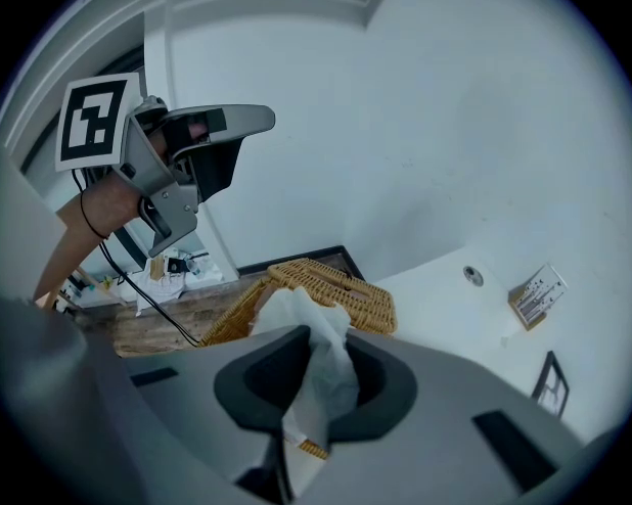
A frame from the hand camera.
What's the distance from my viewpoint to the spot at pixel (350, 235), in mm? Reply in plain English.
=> The camera sees the spot at pixel (350, 235) at a depth of 1163 mm.
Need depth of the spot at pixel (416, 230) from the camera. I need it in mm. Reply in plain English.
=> From the viewpoint of this photo, the spot at pixel (416, 230) is 559 mm away.
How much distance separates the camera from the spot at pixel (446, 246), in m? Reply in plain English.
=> In this image, the depth of the spot at pixel (446, 246) is roughly 0.440 m.
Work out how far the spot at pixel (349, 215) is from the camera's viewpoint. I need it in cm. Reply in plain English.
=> From the lens, the spot at pixel (349, 215) is about 107.4 cm away.
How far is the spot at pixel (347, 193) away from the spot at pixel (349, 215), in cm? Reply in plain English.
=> Between the spot at pixel (347, 193) and the spot at pixel (349, 215), the distance is 17.4 cm.
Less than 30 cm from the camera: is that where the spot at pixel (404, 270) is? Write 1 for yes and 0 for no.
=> 0
